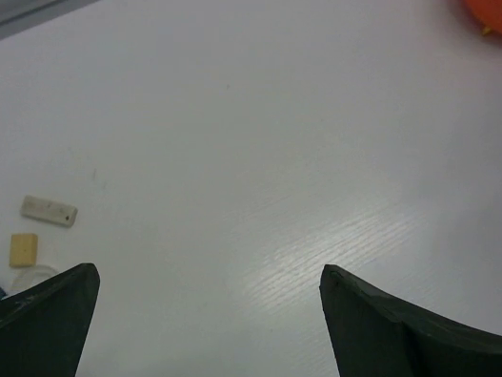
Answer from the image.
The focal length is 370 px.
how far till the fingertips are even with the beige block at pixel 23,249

13.5 cm.

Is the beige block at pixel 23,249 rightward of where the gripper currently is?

No.

